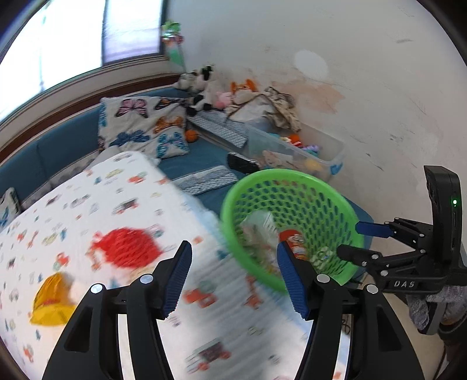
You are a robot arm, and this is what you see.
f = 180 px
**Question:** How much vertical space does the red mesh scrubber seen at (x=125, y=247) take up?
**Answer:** about 5 centimetres

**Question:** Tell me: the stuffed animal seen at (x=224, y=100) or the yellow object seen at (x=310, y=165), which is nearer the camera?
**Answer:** the yellow object

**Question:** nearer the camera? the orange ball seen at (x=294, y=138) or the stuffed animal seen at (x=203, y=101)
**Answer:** the orange ball

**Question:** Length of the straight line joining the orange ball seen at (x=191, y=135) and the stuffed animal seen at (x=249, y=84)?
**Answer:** about 50 centimetres

